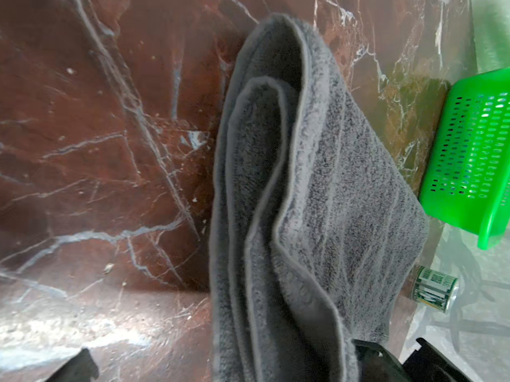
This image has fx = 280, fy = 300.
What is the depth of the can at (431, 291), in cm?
53.6
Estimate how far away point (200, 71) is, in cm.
14.8
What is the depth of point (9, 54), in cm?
9.8
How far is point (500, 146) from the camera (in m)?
0.364
